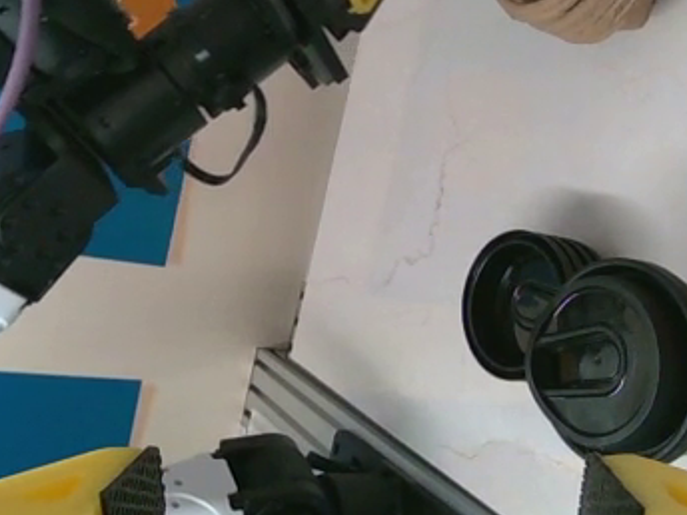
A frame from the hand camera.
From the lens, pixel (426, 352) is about 63.4 centimeters away.
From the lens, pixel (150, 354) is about 84.8 centimeters away.
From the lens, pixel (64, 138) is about 38.6 centimeters away.
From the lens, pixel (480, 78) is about 61.6 centimeters away.
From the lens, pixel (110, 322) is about 82.1 centimeters away.
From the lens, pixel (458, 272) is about 61.1 centimeters away.
